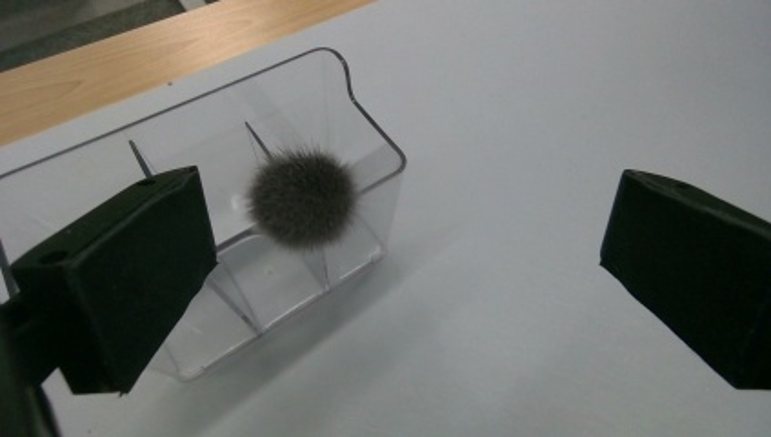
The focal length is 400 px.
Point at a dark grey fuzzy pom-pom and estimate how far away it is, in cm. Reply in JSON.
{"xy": [302, 197], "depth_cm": 9.7}
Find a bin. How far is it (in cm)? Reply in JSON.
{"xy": [364, 128], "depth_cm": 16.7}
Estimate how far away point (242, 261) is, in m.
0.217
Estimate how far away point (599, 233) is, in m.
0.246
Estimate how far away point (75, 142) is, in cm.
25.1
